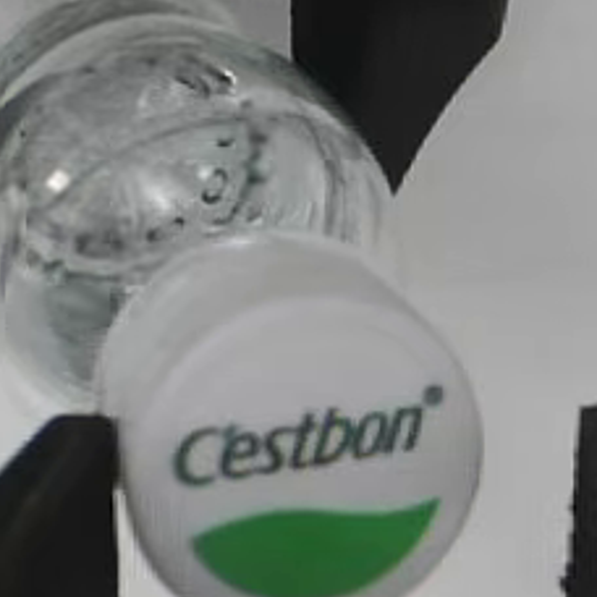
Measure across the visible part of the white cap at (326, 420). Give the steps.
Actual span ≈ 2.9 cm
Opposite edges: (120, 476), (469, 382)
Span in pixels = √((469 - 120)² + (476 - 382)²) = 361 px
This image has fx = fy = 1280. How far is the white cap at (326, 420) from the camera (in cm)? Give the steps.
Distance from the camera = focal length × actual span / span in pixels = 1280 × 2.9 / 361 = 10.3 cm
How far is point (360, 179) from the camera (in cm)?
16.4
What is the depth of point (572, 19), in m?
0.284
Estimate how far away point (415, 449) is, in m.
0.105
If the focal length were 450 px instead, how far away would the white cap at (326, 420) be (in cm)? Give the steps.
Distance from the camera = focal length × actual span / span in pixels = 450 × 2.9 / 361 = 3.6 cm
